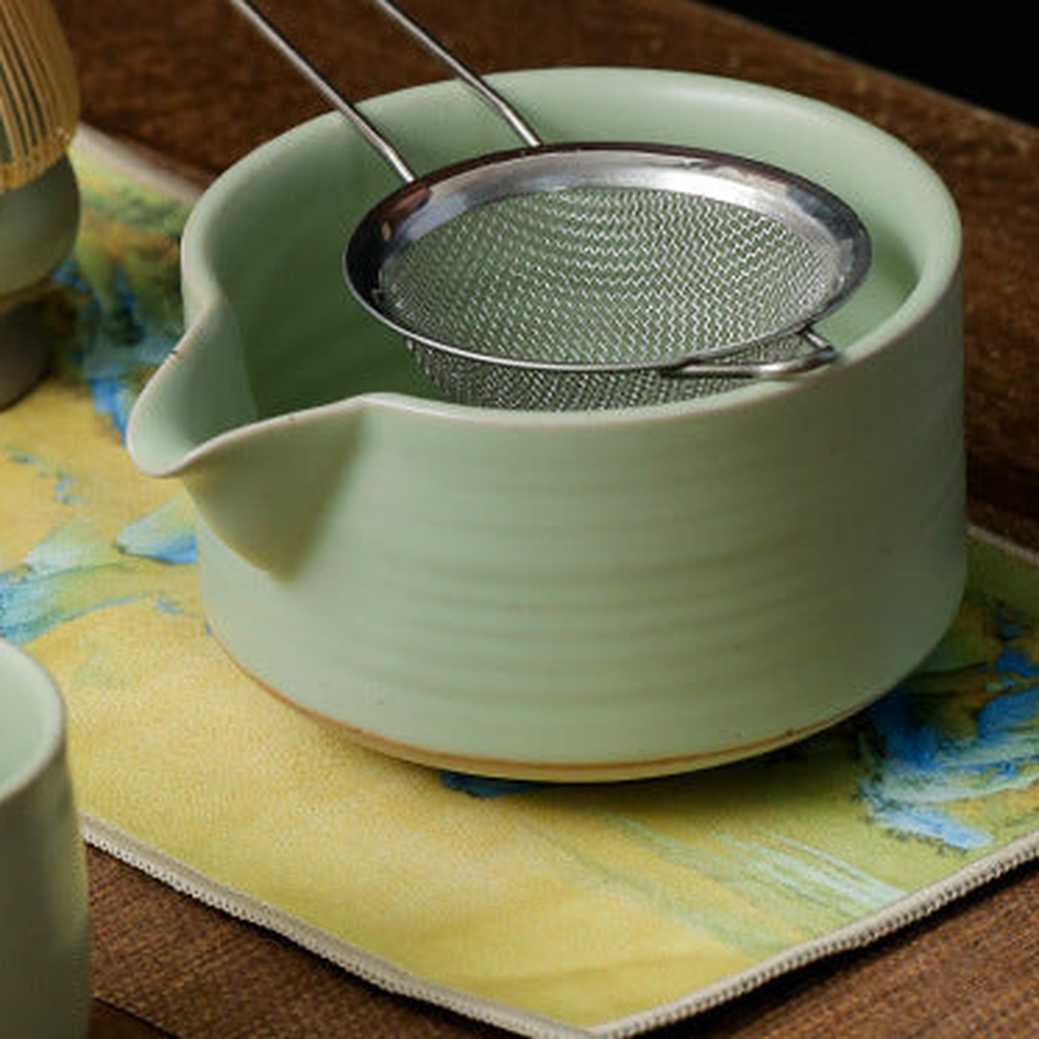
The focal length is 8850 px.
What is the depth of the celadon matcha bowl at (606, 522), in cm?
126.2
